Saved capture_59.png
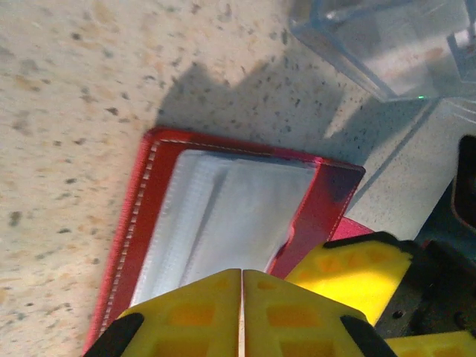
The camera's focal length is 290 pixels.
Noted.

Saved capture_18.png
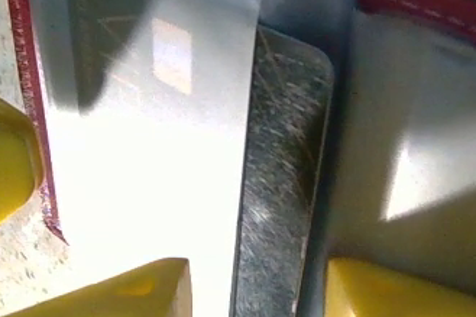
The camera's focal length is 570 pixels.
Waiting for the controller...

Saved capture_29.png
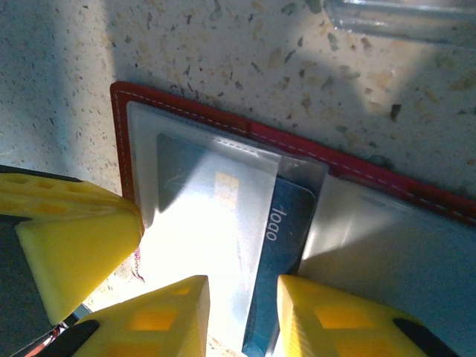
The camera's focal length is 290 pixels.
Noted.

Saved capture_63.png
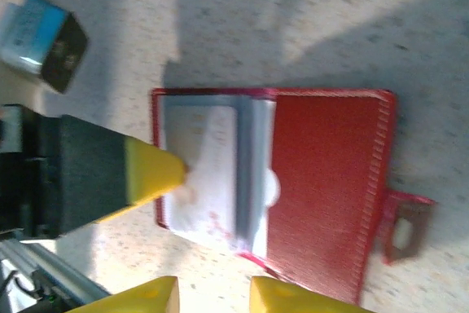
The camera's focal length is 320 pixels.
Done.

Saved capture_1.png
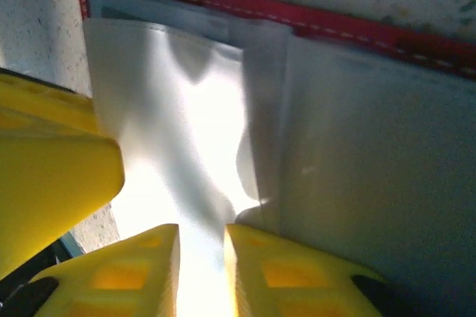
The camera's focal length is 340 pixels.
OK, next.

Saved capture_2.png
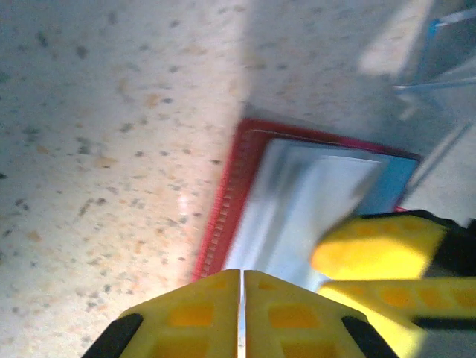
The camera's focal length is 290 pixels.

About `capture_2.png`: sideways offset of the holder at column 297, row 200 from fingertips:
right 0.02 metres
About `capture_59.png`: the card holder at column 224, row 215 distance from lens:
0.11 metres
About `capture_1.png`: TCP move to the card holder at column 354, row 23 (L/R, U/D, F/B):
right 0.02 metres, then up 0.06 metres, then back 0.01 metres
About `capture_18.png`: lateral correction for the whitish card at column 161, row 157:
left
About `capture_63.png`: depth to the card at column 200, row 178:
0.20 metres
